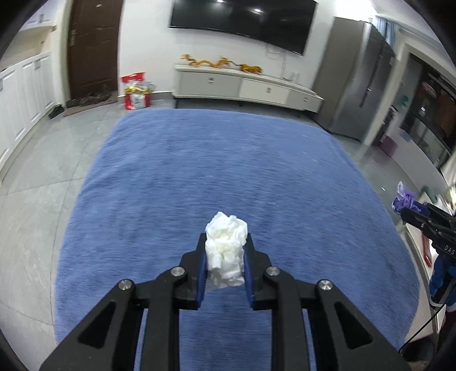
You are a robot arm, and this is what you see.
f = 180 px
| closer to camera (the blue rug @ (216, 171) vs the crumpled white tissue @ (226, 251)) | crumpled white tissue |
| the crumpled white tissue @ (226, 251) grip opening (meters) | 0.023 |
